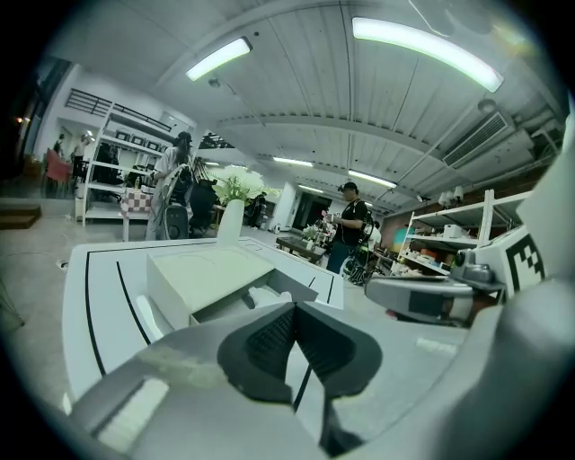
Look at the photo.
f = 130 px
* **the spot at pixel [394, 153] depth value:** 2.01 m
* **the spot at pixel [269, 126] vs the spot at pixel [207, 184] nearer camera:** The spot at pixel [207, 184]
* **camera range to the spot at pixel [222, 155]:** 3.79 m
